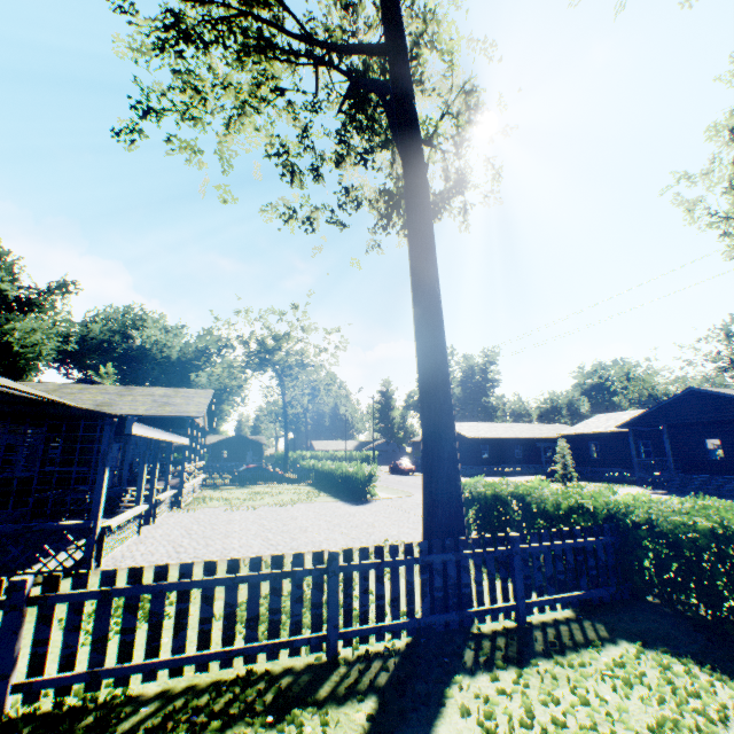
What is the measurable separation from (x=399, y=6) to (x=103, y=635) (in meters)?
11.2

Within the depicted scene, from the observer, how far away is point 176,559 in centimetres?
938

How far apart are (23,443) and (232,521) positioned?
7.90 meters

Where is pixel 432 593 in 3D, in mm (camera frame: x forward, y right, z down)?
(5840, 1049, 3604)

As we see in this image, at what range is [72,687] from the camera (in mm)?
3986

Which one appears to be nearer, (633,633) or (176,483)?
(633,633)

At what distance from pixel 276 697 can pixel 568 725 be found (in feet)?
9.75

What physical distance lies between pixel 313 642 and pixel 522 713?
98.4 inches

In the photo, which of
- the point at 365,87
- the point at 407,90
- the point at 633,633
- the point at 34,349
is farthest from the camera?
the point at 34,349

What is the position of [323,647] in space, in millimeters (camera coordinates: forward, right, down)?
(4945, -580, 3779)

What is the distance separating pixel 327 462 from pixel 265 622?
26664 millimetres

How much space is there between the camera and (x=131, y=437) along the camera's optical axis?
17844 millimetres

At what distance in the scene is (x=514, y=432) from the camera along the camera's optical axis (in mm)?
47562

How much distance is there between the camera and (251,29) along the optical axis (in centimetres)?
1093

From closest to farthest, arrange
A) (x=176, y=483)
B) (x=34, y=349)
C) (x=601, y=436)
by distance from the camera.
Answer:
(x=176, y=483)
(x=601, y=436)
(x=34, y=349)

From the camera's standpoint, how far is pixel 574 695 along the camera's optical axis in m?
4.02

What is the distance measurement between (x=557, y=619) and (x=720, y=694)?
2048mm

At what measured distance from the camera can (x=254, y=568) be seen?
478 centimetres

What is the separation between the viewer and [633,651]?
16.0ft

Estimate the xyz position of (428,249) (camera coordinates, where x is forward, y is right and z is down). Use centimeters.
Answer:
(712, 119, -228)

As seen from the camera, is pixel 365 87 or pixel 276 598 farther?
pixel 365 87

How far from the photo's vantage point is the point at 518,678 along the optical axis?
4324 millimetres

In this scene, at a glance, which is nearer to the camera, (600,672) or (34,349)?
(600,672)
